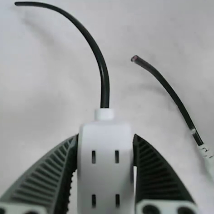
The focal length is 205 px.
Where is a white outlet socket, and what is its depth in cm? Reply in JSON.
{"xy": [104, 178], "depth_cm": 10.6}
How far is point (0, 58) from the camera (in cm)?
19.0
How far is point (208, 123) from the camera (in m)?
0.19
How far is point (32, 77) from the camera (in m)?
0.19
